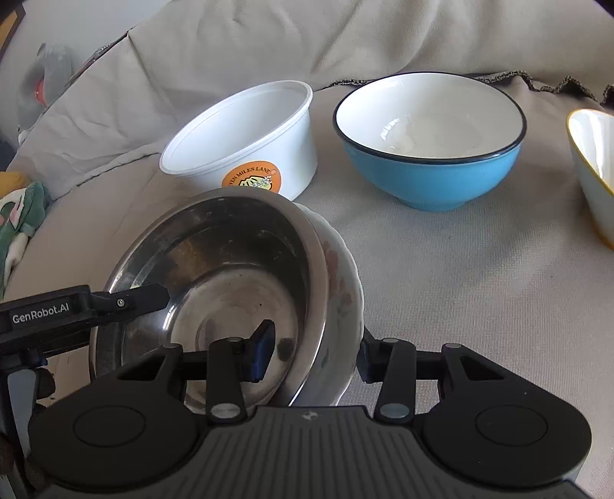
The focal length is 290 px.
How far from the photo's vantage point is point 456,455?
3.9cm

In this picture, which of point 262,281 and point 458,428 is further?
point 262,281

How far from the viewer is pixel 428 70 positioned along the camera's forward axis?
0.346 m

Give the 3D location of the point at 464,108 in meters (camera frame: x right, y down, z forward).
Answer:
(0.129, -0.127, 0.190)

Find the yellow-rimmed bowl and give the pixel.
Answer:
[591,165]

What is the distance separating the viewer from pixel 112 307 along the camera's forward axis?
0.129 m

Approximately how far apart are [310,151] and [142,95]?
0.500 meters

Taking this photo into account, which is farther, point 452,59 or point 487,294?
point 452,59

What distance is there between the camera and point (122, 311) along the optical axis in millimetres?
136

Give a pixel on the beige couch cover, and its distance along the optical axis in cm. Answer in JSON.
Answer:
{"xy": [441, 288], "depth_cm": 17.2}

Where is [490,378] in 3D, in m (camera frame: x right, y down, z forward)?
(0.052, 0.034, 0.065)

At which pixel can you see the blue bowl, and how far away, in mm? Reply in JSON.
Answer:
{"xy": [429, 142], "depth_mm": 218}

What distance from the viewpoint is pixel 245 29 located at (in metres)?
0.347

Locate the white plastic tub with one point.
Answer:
(249, 134)

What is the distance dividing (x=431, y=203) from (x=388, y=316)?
8.0 cm

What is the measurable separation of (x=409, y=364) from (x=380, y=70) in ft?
1.444

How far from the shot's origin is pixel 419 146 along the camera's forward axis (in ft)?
0.725

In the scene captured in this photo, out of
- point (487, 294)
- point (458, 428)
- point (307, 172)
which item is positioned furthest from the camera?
point (307, 172)

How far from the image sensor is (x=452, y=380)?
65 millimetres

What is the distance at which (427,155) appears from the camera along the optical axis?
0.221m

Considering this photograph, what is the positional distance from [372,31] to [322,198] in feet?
1.007

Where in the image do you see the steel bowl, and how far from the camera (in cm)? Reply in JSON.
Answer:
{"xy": [215, 276], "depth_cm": 18.0}

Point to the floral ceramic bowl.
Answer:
[341,291]
